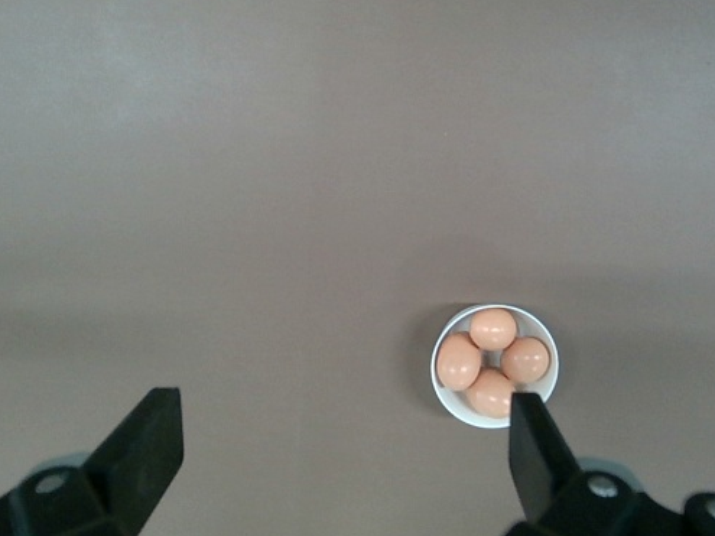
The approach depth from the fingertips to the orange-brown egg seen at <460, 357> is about 33.7 cm.
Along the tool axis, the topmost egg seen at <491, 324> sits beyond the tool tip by 33.8 cm.
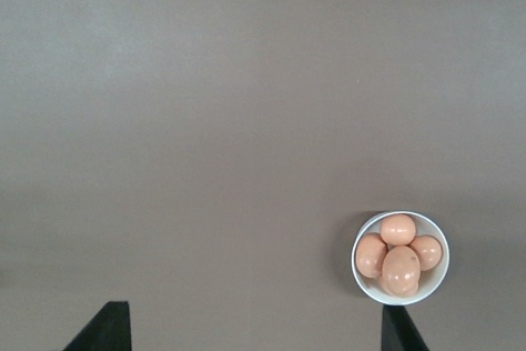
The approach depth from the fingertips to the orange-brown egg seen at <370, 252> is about 34.2 cm.
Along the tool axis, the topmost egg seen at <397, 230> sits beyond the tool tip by 34.0 cm.
